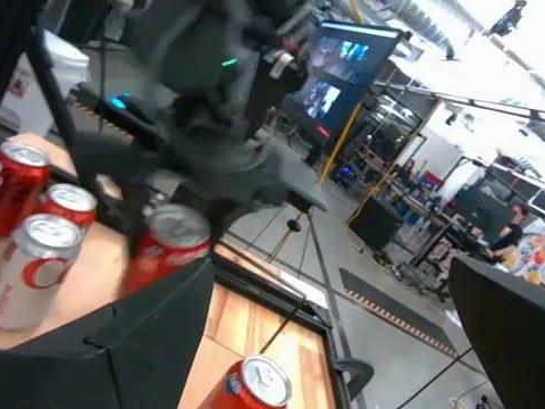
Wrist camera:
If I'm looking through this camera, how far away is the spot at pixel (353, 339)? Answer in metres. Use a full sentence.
From the lens, the spot at pixel (353, 339) is about 2.582m away.
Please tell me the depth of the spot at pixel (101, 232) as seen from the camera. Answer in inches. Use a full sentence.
The distance between the lens and the spot at pixel (101, 232) is 25.9in.
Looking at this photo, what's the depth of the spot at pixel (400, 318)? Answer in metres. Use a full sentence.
The spot at pixel (400, 318) sits 3.389m from the camera.
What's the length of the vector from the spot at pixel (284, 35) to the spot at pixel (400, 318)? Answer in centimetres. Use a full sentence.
The spot at pixel (284, 35) and the spot at pixel (400, 318) sit about 354.3cm from each other.
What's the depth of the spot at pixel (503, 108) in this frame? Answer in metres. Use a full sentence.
The spot at pixel (503, 108) sits 4.175m from the camera.
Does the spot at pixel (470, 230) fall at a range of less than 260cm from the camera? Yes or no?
no
